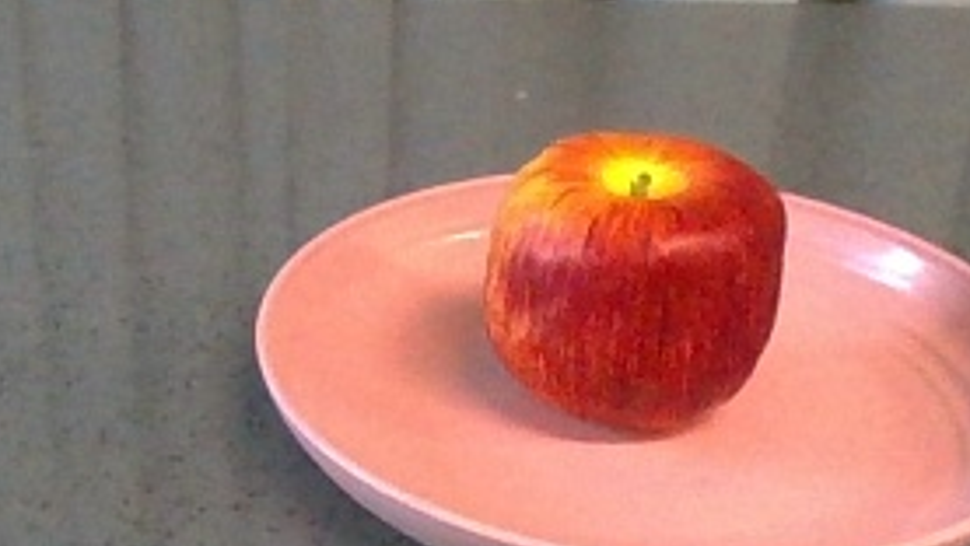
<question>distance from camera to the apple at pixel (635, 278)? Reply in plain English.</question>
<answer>In camera coordinates, the apple at pixel (635, 278) has a depth of 31 centimetres.</answer>
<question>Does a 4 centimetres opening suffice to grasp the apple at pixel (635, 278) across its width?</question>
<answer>Nope.</answer>
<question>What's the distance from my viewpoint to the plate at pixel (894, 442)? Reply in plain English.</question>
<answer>The distance between the lens and the plate at pixel (894, 442) is 34 centimetres.</answer>
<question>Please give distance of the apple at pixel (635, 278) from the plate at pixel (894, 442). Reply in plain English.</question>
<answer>A straight line from the apple at pixel (635, 278) to the plate at pixel (894, 442) would be 9 centimetres long.</answer>
